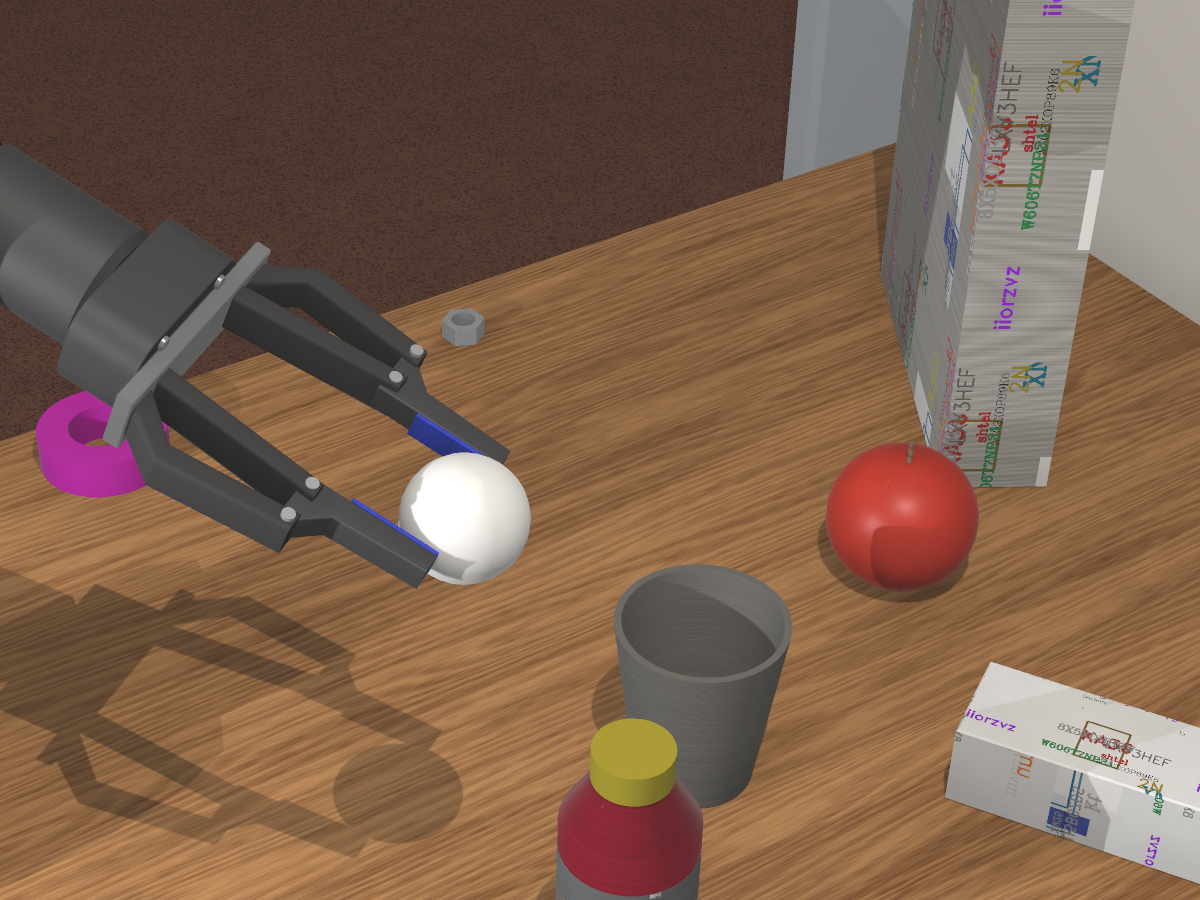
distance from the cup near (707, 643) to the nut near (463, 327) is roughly 301 millimeters
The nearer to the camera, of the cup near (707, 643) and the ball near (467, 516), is the ball.
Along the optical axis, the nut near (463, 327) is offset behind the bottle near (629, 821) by 391 millimeters.
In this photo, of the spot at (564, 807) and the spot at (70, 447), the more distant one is the spot at (70, 447).
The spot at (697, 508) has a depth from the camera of 1083 millimeters.
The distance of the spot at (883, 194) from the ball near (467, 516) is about 655 millimeters.
